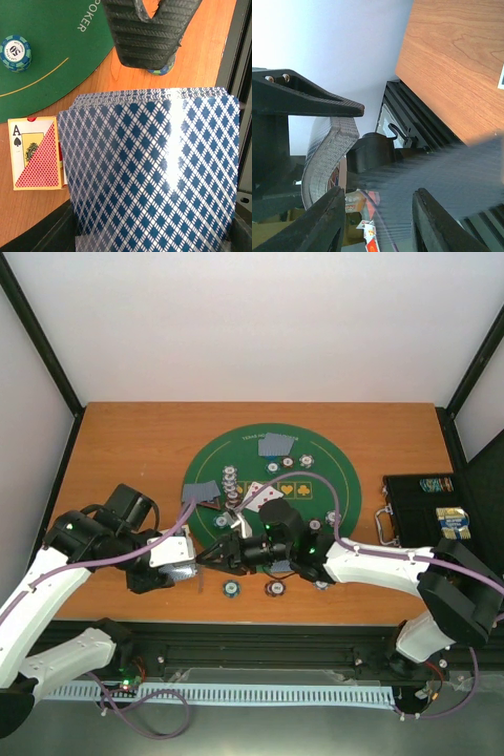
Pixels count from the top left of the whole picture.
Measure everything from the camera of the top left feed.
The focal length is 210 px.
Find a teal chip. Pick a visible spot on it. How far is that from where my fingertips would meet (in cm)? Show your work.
Where the fingertips would meet: at (152, 204), depth ≈ 9.5 cm
Teal chip: at (14, 53), depth ≈ 26.1 cm
Forward = object depth - fingertip depth = 26.1 - 9.5 = 16.6 cm
Right of the fingertips ≈ -17.2 cm
Down from the fingertips ≈ -13.0 cm
Distance = sqrt(forward^2 + right^2 + down^2) = sqrt(16.6^2 + (-17.2)^2 + (-13.0)^2) = 27.2 cm
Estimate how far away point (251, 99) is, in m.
0.27
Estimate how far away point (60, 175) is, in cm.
25.9
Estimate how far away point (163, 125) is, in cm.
5.4
